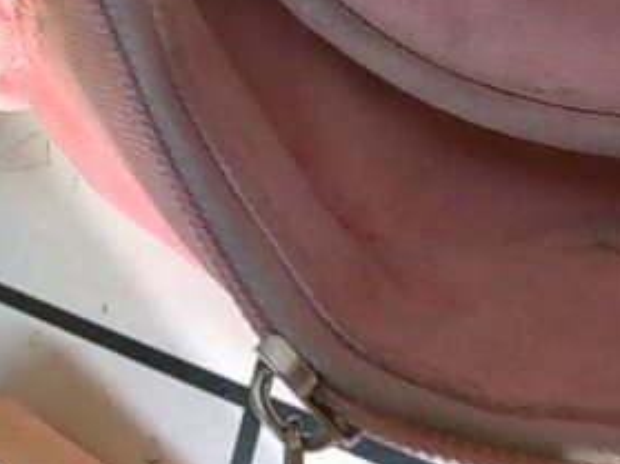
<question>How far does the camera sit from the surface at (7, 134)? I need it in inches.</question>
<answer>7.1in</answer>
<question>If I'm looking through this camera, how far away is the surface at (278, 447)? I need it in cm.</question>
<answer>15.3cm</answer>
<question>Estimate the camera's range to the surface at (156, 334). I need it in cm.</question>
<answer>16.4cm</answer>
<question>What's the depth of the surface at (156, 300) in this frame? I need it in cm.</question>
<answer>16.4cm</answer>
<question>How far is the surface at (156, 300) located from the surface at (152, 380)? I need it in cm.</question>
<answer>1.5cm</answer>
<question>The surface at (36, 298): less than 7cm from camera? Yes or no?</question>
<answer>no</answer>
